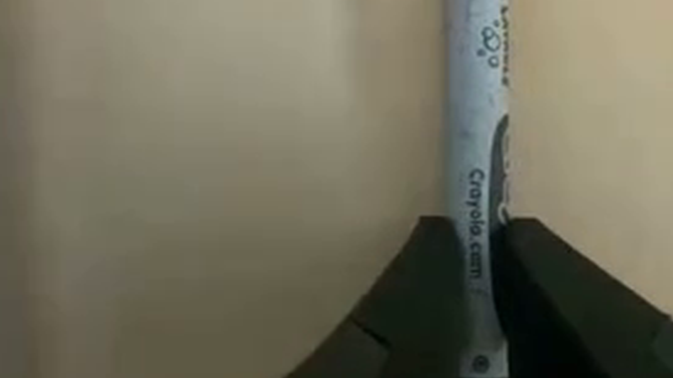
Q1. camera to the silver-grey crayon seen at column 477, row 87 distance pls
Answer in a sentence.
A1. The silver-grey crayon seen at column 477, row 87 sits about 103 mm away.

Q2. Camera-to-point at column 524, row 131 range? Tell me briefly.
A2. Depth: 108 mm.

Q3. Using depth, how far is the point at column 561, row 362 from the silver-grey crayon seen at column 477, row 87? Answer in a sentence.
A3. They're about 39 mm apart.

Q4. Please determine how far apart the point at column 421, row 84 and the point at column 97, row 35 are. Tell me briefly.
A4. Roughly 44 mm.

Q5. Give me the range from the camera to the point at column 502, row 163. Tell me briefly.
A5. 104 mm from the camera.

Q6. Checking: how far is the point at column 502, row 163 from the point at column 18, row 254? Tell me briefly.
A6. Around 63 mm.

